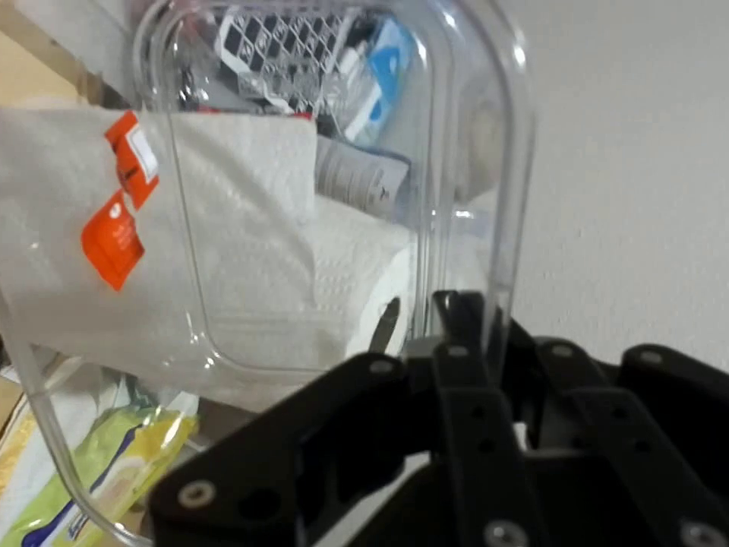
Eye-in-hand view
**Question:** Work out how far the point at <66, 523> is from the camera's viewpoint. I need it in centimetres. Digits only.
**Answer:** 56.6

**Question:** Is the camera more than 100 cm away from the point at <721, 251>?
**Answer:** no

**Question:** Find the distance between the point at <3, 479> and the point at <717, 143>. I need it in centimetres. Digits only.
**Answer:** 82.8

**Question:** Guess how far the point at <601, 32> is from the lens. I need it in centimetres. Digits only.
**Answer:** 76.3

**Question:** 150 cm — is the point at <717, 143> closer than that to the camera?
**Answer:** yes

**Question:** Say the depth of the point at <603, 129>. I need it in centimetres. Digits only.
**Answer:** 73.5

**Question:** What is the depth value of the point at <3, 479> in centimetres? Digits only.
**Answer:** 47.2

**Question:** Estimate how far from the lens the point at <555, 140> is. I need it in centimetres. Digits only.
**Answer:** 76.2

